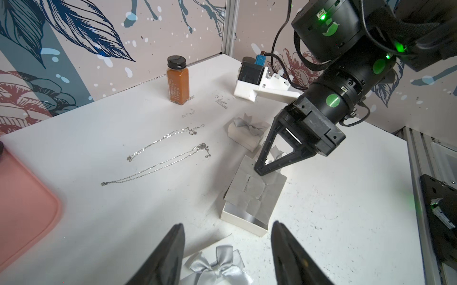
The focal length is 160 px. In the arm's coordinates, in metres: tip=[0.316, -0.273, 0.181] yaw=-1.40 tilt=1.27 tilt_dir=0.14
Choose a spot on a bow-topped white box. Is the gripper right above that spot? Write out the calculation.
Bow-topped white box: at (217, 268)
Where the gripper would land: (213, 270)
Offset right in the image ≈ 0.003 m
Offset up in the image ≈ 0.001 m
Image right, in the arm's axes = (cos(yaw), sin(yaw)) = (cos(-1.40), sin(-1.40)) = (0.170, -0.985)
Image up, in the arm's axes = (-sin(yaw), cos(yaw)) = (0.985, 0.170)
Move = offset right × image right + offset up × image up = 0.003 × (0.170, -0.985) + 0.001 × (0.985, 0.170) = (0.001, -0.003) m
Goal = tip + move = (0.316, -0.273) + (0.001, -0.003) = (0.317, -0.276) m
Length of the move = √(0.001² + (-0.003)²) = 0.003 m
Lined up (within 0.02 m)? 0.003 < 0.02, so yes
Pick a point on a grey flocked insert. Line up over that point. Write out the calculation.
Grey flocked insert: at (255, 195)
Where the gripper would land: (213, 270)
Offset right in the image ≈ 0.051 m
Offset up in the image ≈ 0.076 m
Image right, in the arm's axes = (cos(yaw), sin(yaw)) = (cos(-1.40), sin(-1.40)) = (0.170, -0.985)
Image up, in the arm's axes = (-sin(yaw), cos(yaw)) = (0.985, 0.170)
Move = offset right × image right + offset up × image up = 0.051 × (0.170, -0.985) + 0.076 × (0.985, 0.170) = (0.084, -0.037) m
Goal = tip + move = (0.316, -0.273) + (0.084, -0.037) = (0.400, -0.310) m
Length of the move = √(0.084² + (-0.037)²) = 0.092 m
Lined up already (within 0.02 m)? 0.092 ≥ 0.02, so no
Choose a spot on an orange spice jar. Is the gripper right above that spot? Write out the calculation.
Orange spice jar: at (177, 80)
Where the gripper would land: (213, 270)
Offset right in the image ≈ -0.110 m
Offset up in the image ≈ 0.337 m
Image right, in the arm's axes = (cos(yaw), sin(yaw)) = (cos(-1.40), sin(-1.40)) = (0.170, -0.985)
Image up, in the arm's axes = (-sin(yaw), cos(yaw)) = (0.985, 0.170)
Move = offset right × image right + offset up × image up = -0.110 × (0.170, -0.985) + 0.337 × (0.985, 0.170) = (0.313, 0.166) m
Goal = tip + move = (0.316, -0.273) + (0.313, 0.166) = (0.629, -0.107) m
Length of the move = √(0.313² + 0.166²) = 0.354 m
Lined up (within 0.02 m)? 0.354 ≥ 0.02, so no
